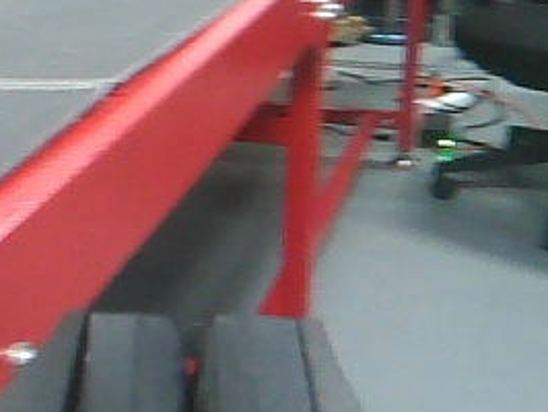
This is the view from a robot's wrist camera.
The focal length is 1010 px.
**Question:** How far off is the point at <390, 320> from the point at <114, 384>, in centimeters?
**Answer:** 199.3 cm

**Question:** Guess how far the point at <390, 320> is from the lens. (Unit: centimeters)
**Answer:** It's 206.4 cm away.

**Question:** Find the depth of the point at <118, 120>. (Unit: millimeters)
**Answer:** It's about 719 mm away.

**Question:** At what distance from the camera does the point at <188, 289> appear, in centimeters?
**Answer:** It's 206.6 cm away.

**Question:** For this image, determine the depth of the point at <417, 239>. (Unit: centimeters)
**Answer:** Roughly 242.1 cm.

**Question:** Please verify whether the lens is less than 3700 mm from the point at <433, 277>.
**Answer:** Yes.

